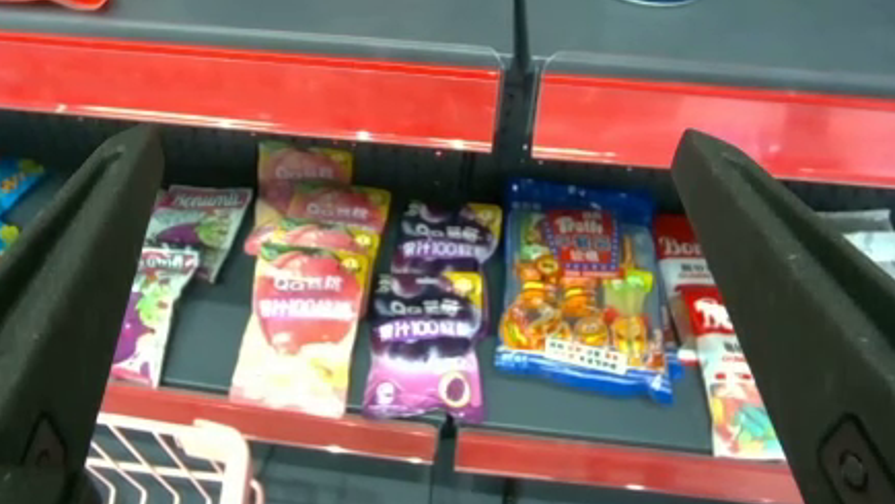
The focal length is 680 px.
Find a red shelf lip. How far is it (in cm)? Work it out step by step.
Pixel: (424, 105)
Endpoints: (103, 115), (108, 39)
Apparent span = √((108 - 103)² + (115 - 39)²) = 76 px
Actual span ≈ 4.0 cm
Distance = focal length · actual span / apparent span = 680 · 4.0 / 76 = 35.8 cm
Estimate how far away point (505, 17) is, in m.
0.356
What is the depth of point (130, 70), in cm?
35.0
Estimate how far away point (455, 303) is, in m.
0.690
